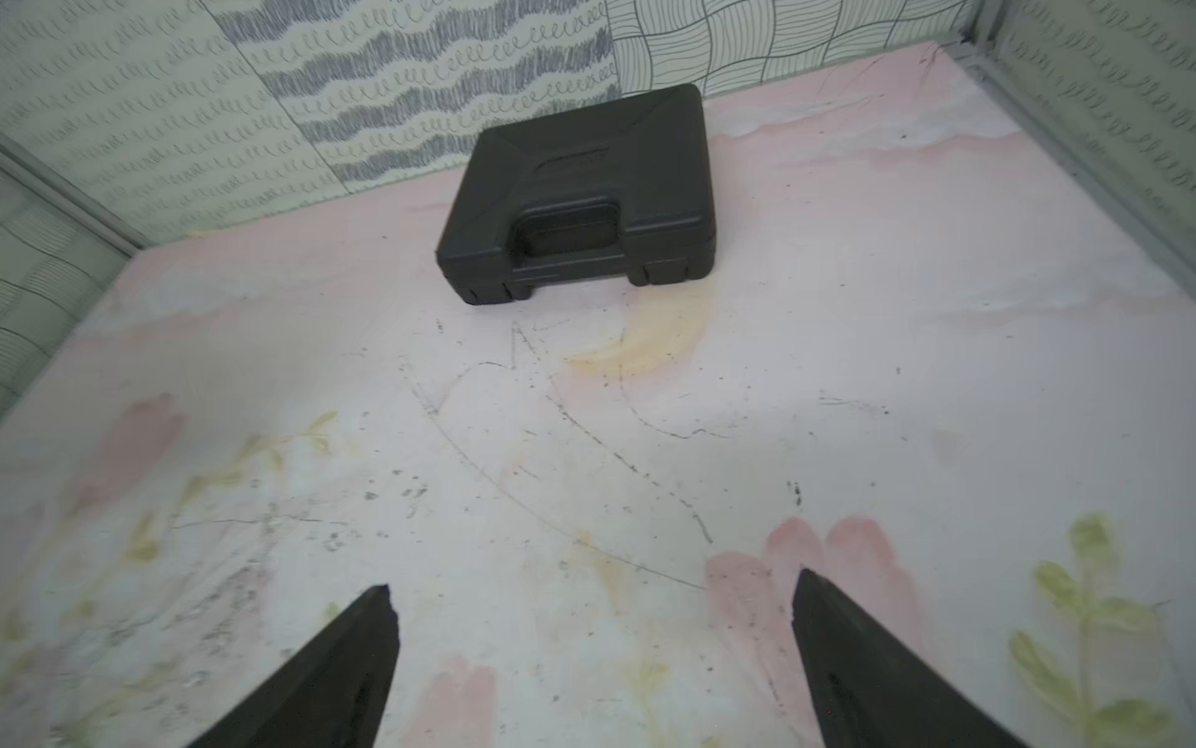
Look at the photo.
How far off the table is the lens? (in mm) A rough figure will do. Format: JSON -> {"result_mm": 271}
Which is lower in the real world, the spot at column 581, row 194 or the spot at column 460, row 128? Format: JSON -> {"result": "spot at column 460, row 128"}
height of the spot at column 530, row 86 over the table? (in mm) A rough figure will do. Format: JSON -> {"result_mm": 50}
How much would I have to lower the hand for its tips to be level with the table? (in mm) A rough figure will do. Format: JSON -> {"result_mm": 167}
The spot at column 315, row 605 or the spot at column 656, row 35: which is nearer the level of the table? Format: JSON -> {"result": "spot at column 315, row 605"}
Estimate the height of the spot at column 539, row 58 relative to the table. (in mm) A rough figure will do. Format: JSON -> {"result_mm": 73}
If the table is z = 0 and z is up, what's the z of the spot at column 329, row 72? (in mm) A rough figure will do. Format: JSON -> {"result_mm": 120}
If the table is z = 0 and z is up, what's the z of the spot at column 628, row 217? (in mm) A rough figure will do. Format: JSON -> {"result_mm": 64}
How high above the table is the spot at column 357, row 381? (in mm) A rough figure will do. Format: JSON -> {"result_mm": 0}
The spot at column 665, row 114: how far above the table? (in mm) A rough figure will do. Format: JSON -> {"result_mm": 66}
